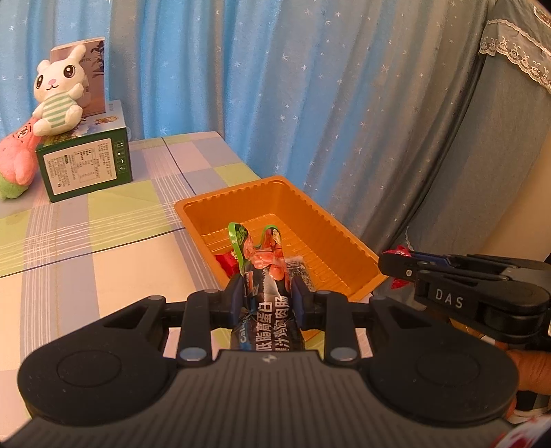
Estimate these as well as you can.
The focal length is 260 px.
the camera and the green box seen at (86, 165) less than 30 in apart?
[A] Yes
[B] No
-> [A] Yes
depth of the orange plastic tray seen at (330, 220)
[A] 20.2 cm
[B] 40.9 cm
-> [B] 40.9 cm
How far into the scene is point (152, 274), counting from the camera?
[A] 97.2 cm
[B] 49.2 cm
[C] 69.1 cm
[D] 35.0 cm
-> [D] 35.0 cm
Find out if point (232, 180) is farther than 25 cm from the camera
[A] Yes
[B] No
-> [A] Yes
